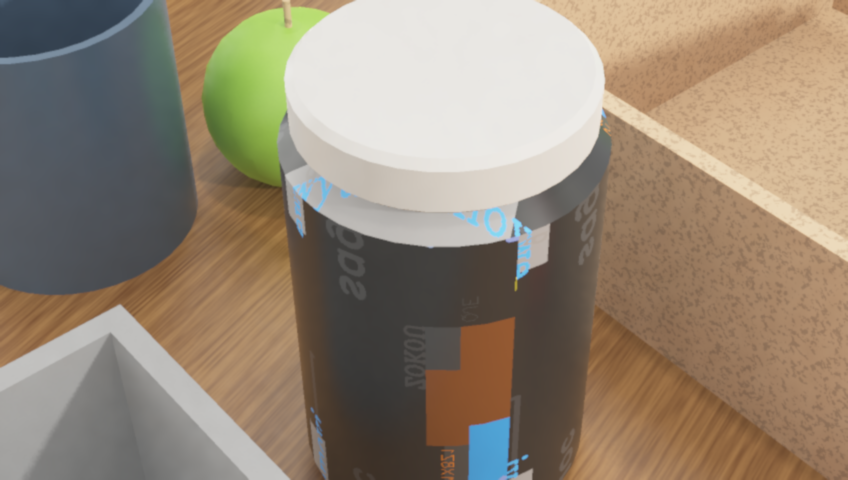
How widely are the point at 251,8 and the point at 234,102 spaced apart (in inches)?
5.23

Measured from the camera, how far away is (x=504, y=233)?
289 mm

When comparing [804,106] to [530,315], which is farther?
[804,106]

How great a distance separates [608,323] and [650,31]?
0.113 m

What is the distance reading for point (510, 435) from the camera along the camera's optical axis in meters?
0.334

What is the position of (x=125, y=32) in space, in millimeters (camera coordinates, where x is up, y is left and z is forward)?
(60, 86, 386)

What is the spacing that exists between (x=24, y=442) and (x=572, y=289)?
0.135 m

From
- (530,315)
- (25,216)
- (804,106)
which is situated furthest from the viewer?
(804,106)

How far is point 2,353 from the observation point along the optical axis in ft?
1.357

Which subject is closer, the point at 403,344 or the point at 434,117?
the point at 434,117

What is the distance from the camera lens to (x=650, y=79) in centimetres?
48.7

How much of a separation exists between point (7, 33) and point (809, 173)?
27.9 cm

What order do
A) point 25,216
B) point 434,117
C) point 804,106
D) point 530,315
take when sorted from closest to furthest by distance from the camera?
point 434,117, point 530,315, point 25,216, point 804,106

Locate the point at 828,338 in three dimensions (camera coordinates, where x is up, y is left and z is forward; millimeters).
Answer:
(-26, -105, 349)

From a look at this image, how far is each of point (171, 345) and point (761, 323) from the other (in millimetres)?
178

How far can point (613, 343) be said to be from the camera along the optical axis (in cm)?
41.4

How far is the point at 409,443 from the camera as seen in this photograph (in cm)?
33.3

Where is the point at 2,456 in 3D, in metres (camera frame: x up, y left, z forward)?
(-0.051, 0.099, 0.315)

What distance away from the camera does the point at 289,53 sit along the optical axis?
1.423ft

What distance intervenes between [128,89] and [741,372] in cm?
19.7

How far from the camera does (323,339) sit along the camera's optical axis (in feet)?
1.069

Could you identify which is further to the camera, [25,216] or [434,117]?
[25,216]

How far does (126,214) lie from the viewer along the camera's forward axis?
0.421 metres
